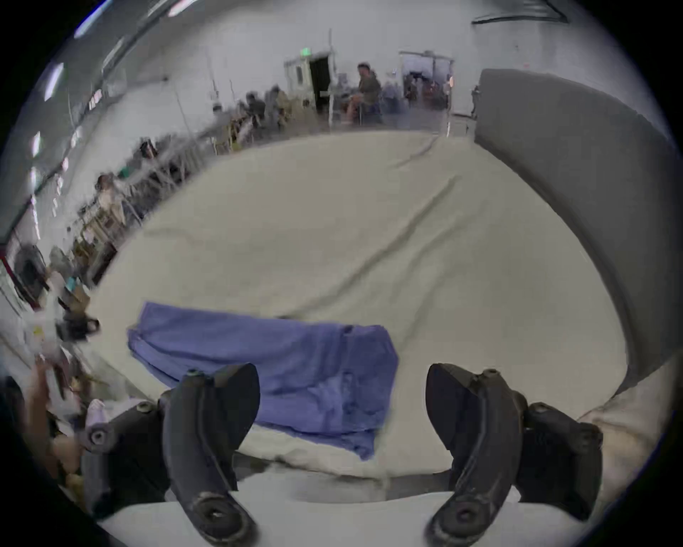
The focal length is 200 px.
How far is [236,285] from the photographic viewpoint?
15.24 inches

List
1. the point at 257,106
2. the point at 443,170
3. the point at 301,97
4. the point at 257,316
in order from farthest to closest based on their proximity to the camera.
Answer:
the point at 301,97 → the point at 257,106 → the point at 443,170 → the point at 257,316

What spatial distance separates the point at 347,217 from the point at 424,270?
22.4 cm

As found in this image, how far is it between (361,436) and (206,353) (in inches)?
11.24

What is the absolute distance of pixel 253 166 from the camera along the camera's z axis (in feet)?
2.84

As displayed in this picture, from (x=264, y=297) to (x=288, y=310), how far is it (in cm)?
6.1

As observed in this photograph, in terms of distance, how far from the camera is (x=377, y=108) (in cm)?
336.9

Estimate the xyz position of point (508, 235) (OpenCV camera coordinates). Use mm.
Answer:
(403, -91, 374)

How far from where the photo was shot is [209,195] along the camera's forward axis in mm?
733

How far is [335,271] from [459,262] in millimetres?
242

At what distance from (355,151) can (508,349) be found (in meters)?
0.90

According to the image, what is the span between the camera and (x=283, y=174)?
0.71 meters

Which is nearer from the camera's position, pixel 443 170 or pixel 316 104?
pixel 443 170

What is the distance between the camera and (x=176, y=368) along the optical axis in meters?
0.26

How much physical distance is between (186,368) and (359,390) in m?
0.31

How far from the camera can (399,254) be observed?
0.38 metres

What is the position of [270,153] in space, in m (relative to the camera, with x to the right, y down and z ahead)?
(-0.405, -0.690, 0.985)

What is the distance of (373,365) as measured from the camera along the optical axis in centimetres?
26.0

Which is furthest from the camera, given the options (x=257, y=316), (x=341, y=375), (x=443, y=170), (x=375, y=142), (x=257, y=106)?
(x=257, y=106)

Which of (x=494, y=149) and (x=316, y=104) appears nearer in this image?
(x=494, y=149)

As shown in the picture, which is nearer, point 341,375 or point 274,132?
point 341,375

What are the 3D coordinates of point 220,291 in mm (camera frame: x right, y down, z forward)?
(-260, 39, 382)

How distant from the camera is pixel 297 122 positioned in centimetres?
466.7
